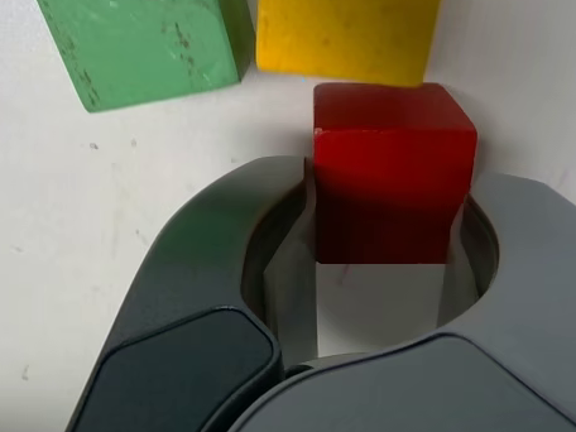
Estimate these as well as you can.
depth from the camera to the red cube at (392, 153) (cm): 12
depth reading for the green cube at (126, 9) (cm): 11
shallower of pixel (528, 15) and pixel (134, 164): pixel (528, 15)
